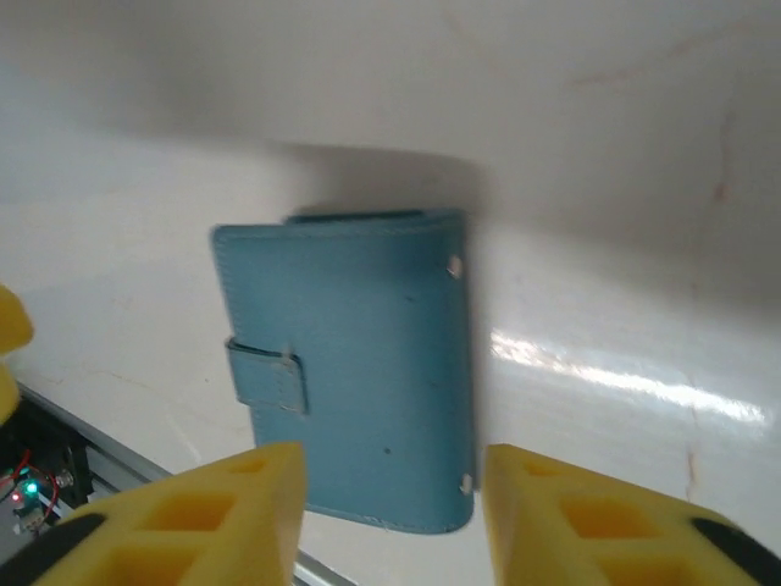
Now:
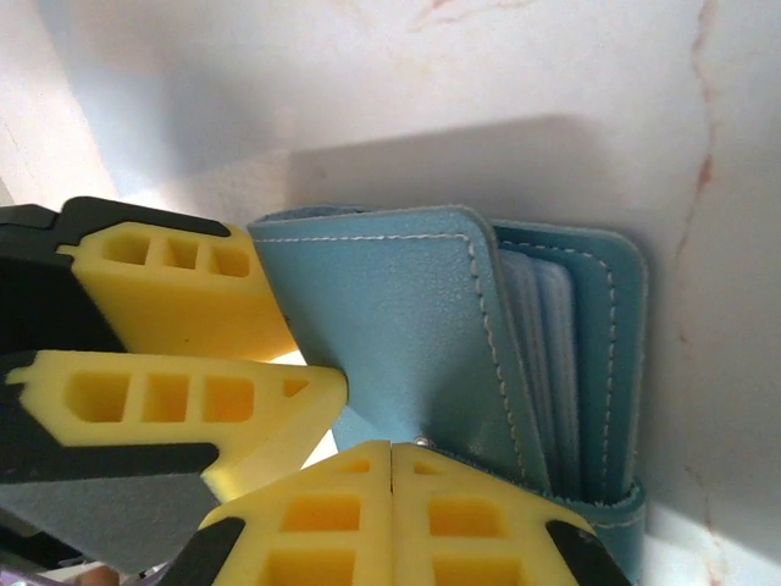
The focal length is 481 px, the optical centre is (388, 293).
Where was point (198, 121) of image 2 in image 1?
[298, 127]
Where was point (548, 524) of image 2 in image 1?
on the gripper
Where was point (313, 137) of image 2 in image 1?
[435, 151]
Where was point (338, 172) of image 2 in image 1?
[452, 178]
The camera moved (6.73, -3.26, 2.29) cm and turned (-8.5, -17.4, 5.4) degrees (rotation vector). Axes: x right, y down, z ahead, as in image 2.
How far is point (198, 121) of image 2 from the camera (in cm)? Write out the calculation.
Match in image 1: (298, 127)
Lens distortion: small
With the camera's turn undone = (298, 127) rotated by (8.5, 17.4, -5.4) degrees = (425, 48)
Parallax in x = 425 - 198 = 227 px
Pixels from centre = 425 - 388 = 37 px
Depth = (focal length × move right - pixels from centre × move ahead) / parallax = (481 × 6.73 - 37 × 2.29) / 227 = (3237.13 - 84.73) / 227 = 3152.4 / 227 = 13.9 cm
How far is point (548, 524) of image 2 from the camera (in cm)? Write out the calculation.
Match in image 1: it moves with the camera, so can't triangulate
Depth by eye ≈ 6.2 cm
